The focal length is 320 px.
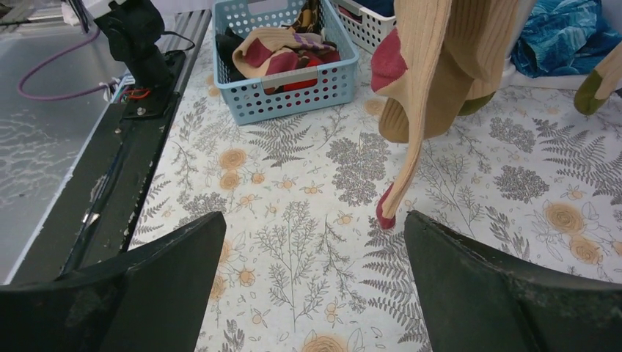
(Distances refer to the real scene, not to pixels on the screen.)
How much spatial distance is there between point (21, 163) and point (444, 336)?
64.3 cm

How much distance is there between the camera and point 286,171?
17.47 inches

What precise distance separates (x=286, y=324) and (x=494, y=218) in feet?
0.876

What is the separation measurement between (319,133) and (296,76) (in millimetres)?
91

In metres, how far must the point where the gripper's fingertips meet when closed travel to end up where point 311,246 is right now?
0.229

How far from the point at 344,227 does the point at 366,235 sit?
0.091 ft

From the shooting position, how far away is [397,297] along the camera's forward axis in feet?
1.076

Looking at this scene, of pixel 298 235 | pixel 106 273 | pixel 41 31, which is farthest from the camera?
pixel 41 31

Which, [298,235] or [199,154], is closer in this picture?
[298,235]

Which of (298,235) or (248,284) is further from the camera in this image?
(298,235)

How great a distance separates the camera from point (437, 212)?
38.5cm

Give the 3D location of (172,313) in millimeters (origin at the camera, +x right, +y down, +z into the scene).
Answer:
(-44, 42, 99)

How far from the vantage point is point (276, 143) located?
1.572 ft

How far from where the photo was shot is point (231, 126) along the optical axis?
1.671ft

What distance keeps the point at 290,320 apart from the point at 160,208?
9.13 inches

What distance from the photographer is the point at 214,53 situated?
491 millimetres

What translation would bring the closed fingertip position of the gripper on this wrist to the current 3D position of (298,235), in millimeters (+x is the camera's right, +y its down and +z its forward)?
(-17, 48, 232)

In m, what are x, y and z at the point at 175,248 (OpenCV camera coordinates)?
(-0.044, 0.022, 0.101)

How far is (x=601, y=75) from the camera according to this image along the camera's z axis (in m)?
0.365

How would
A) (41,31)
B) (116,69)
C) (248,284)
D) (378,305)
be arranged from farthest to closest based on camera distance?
(41,31), (116,69), (248,284), (378,305)

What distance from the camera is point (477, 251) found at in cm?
9.5

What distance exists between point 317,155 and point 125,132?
1.062 feet

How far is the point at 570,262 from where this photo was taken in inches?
13.20

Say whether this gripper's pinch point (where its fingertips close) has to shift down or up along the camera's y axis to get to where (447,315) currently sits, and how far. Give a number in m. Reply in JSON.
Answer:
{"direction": "down", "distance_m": 0.026}

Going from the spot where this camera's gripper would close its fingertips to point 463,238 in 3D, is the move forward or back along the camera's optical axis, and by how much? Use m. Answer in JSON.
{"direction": "back", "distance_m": 0.042}

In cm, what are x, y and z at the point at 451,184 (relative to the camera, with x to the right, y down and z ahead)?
(17.7, 0.6, 40.8)

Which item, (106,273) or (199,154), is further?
(199,154)
